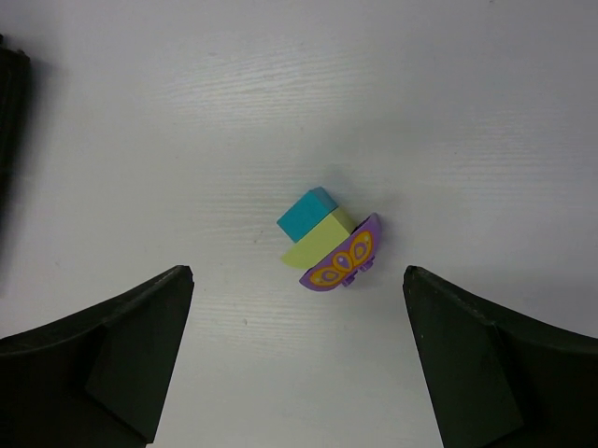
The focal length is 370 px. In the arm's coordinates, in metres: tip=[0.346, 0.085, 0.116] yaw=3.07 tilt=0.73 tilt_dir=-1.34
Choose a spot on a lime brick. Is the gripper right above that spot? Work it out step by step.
Lime brick: at (318, 241)
Spot straight below the gripper: (333, 234)
Error right in the image ~ -0.011 m
Error up in the image ~ -0.006 m
Image right, in the arm's axes = (cos(yaw), sin(yaw)) = (cos(3.07), sin(3.07)) = (-0.997, 0.072)
Image up, in the arm's axes = (-sin(yaw), cos(yaw)) = (-0.072, -0.997)
Move = error right * image right + error up * image up = -0.011 * (-0.997, 0.072) + (-0.006) * (-0.072, -0.997) = (0.011, 0.005) m
Target = tip + move = (0.346, 0.085) + (0.011, 0.005) = (0.357, 0.090) m
Distance to move = sqrt(0.011**2 + 0.005**2) = 0.012 m
Lined up (within 0.02 m)? 0.012 < 0.02, so yes
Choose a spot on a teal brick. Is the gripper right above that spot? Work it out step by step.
Teal brick: at (308, 213)
Spot straight below the gripper: (333, 234)
Error right in the image ~ -0.017 m
Error up in the image ~ 0.012 m
Image right, in the arm's axes = (cos(yaw), sin(yaw)) = (cos(3.07), sin(3.07)) = (-0.997, 0.072)
Image up, in the arm's axes = (-sin(yaw), cos(yaw)) = (-0.072, -0.997)
Move = error right * image right + error up * image up = -0.017 * (-0.997, 0.072) + 0.012 * (-0.072, -0.997) = (0.016, -0.013) m
Target = tip + move = (0.346, 0.085) + (0.016, -0.013) = (0.362, 0.072) m
Distance to move = sqrt(0.016**2 + (-0.013)**2) = 0.021 m
Lined up (within 0.02 m)? 0.021 >= 0.02, so no
